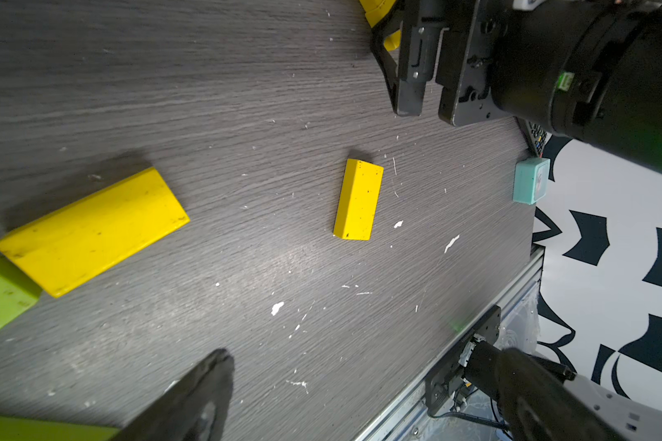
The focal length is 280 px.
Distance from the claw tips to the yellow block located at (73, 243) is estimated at 134 mm.
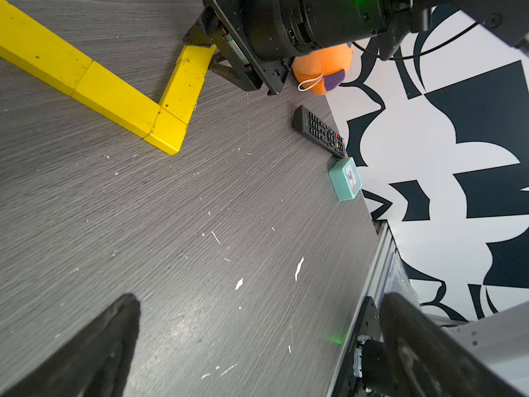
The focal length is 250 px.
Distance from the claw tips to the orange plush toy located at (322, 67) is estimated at 353 mm.
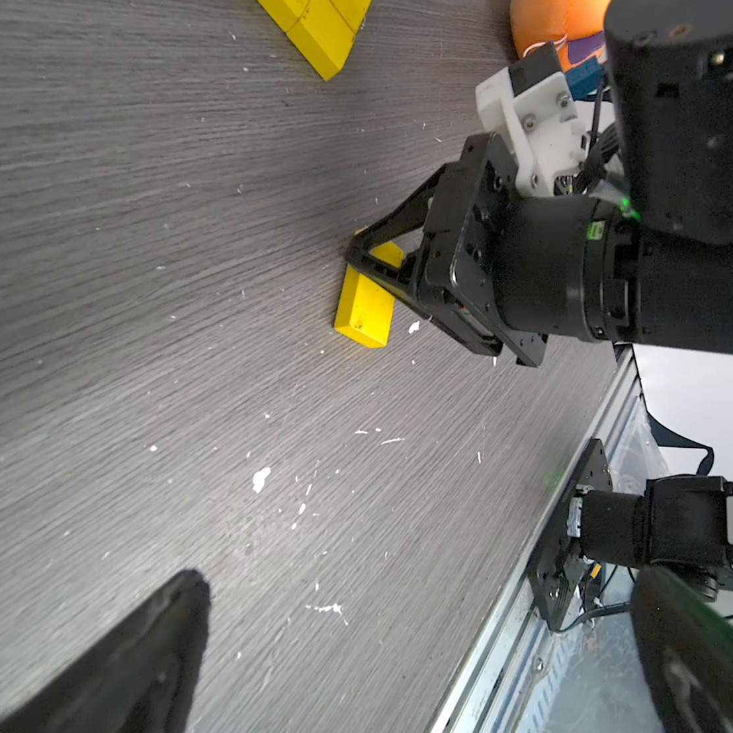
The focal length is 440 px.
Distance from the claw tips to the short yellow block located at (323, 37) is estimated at 264 mm.
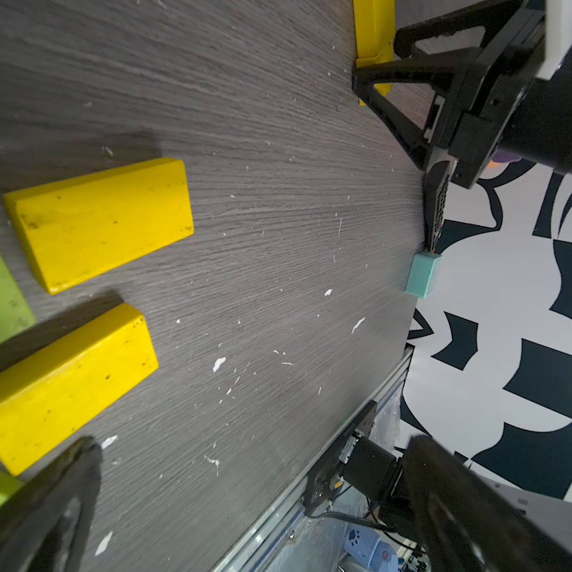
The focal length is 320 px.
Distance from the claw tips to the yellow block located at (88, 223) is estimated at 86 mm.
